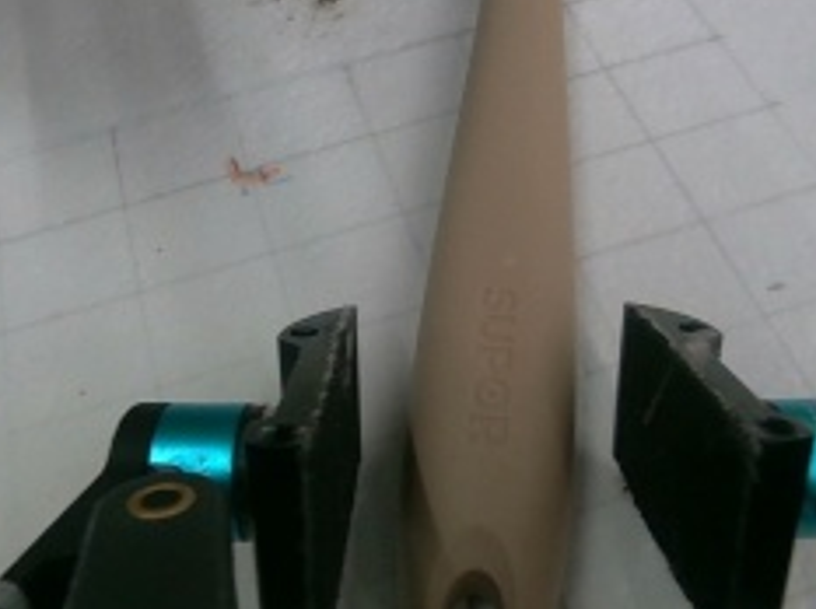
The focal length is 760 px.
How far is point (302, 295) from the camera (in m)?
0.128
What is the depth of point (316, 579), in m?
0.071
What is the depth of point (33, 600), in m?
0.064
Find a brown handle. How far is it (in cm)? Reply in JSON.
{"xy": [488, 498], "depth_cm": 9.4}
